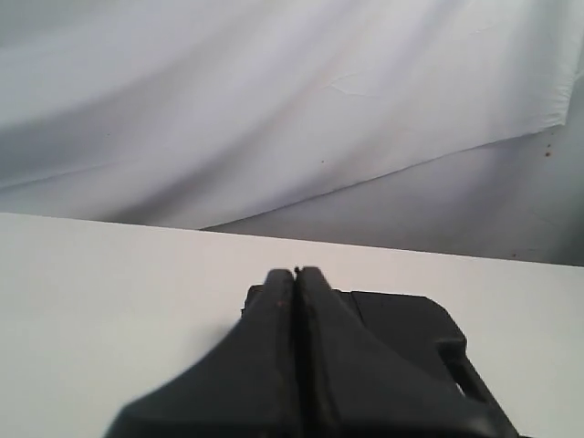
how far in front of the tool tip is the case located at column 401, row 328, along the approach 10.5 in
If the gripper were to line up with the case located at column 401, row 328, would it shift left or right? right
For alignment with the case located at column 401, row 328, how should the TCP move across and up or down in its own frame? right 4.2 in, down 7.9 in
